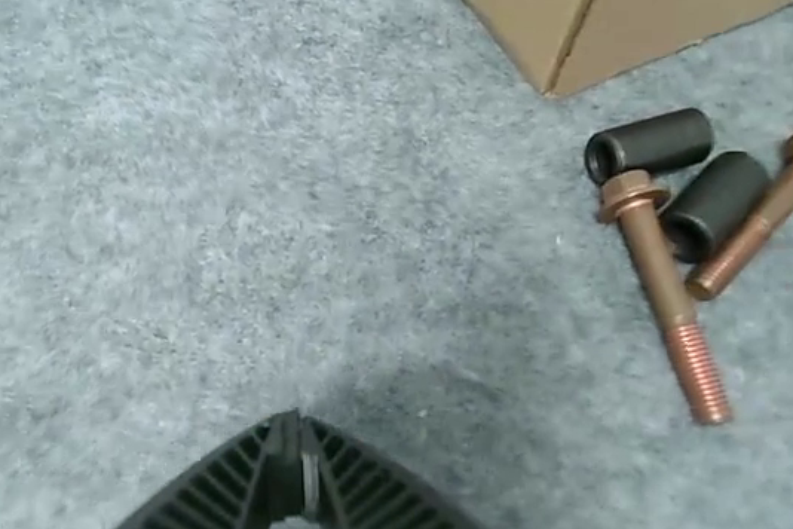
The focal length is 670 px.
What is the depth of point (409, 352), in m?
0.187
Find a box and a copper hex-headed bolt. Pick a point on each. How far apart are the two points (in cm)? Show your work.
Box: at (575, 21), depth: about 19.9 cm
Copper hex-headed bolt: at (631, 198), depth: about 19.5 cm
Offset in the image plane: about 5.5 cm
Depth offset = 19.9 - 19.5 = 0.4 cm
Distance = sqrt(offset in the image plane^2 + depth offset^2) = sqrt(5.5^2 + 0.4^2) = 5.5 cm
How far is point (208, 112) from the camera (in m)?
0.217
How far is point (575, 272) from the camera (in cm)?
20.1
